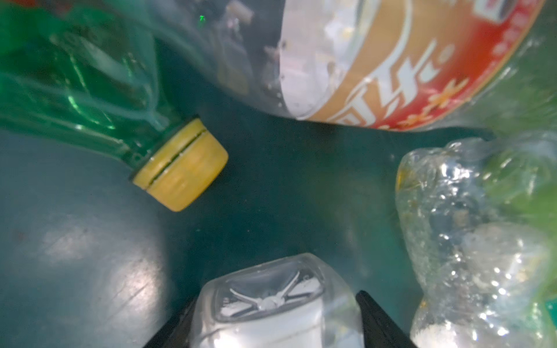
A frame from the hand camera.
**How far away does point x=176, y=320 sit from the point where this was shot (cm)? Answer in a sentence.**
The camera is 7.5 cm from point x=176, y=320.

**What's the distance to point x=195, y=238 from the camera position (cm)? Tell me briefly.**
9.1 cm, roughly.

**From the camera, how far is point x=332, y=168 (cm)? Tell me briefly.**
Looks like 10.7 cm.

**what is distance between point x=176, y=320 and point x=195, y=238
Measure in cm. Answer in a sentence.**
I get 3.0 cm.

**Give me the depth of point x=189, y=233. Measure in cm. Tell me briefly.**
Approximately 9.0 cm.

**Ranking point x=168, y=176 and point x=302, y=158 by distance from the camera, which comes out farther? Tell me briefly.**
Farther: point x=302, y=158

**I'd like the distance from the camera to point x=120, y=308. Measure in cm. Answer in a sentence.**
It's 8.6 cm away.

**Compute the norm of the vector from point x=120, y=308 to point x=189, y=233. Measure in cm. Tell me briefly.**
roughly 4.2 cm

